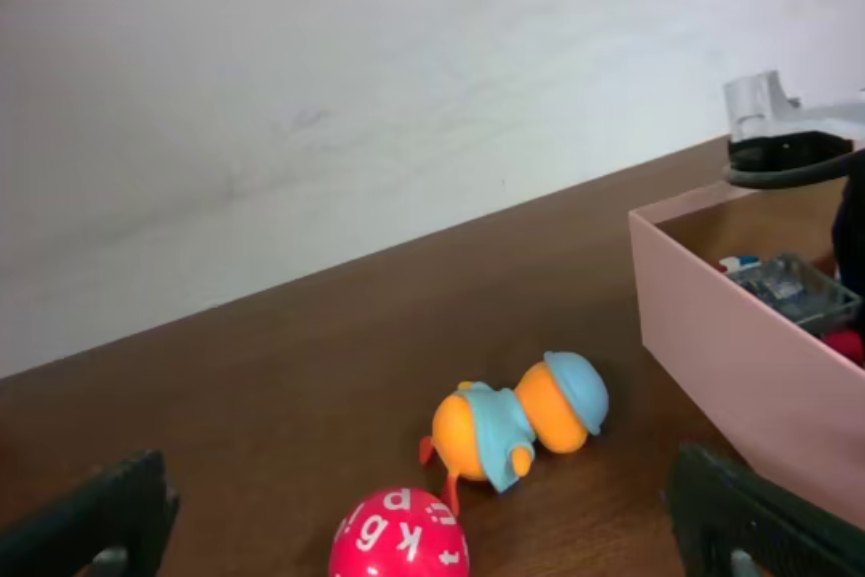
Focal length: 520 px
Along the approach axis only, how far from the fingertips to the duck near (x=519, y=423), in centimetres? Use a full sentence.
The axial distance from the jaws to the duck near (x=519, y=423) is 15.6 cm.
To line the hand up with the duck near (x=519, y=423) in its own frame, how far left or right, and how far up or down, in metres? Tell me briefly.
Move the gripper 0.053 m right and 0.122 m down.
